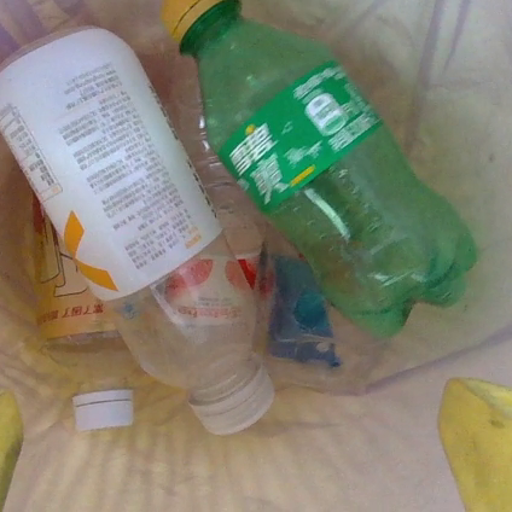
Fingertips to the loose white cap, what's the distance, in inches? Use a full sentence.
=> The distance from the fingertips to the loose white cap is 6.4 inches.
